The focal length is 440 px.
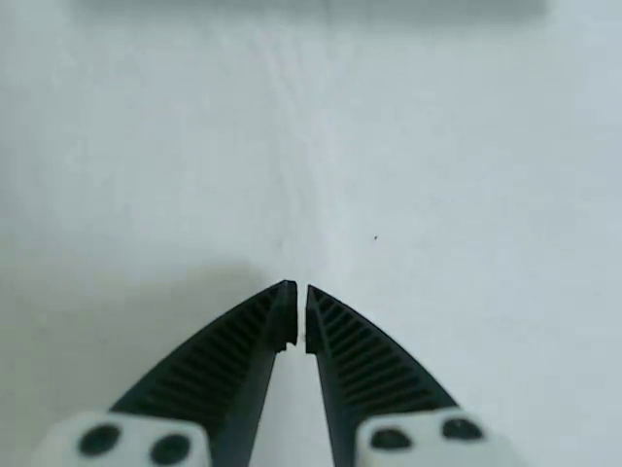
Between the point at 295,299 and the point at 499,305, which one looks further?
the point at 499,305

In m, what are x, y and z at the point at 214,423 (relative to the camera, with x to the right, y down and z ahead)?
(-0.019, 0.035, 0.080)

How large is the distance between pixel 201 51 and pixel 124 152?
4.2cm

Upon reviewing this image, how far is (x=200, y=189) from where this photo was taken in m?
0.14

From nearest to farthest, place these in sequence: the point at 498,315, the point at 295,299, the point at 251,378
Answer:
1. the point at 251,378
2. the point at 295,299
3. the point at 498,315

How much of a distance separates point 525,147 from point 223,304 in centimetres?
12.2

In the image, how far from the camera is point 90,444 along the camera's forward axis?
7.2 centimetres

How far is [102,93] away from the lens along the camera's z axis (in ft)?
0.45

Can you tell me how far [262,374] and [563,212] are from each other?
12.6cm

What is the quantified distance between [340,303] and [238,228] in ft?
0.14

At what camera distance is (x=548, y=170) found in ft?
0.54

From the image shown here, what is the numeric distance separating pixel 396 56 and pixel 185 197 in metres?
0.09

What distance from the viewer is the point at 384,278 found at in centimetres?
14.8

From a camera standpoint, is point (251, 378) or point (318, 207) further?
point (318, 207)

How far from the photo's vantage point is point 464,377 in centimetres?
14.9

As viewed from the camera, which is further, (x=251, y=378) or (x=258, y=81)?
(x=258, y=81)

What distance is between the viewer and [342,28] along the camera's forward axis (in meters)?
0.15

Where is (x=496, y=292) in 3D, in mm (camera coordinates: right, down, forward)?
(62, 21, 155)

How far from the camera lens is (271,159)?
0.14 metres

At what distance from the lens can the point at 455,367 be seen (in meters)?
0.15

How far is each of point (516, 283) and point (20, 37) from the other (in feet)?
0.60

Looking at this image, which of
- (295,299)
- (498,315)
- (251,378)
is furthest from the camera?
(498,315)

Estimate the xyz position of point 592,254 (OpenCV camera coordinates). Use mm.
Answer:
(101, 8, 163)
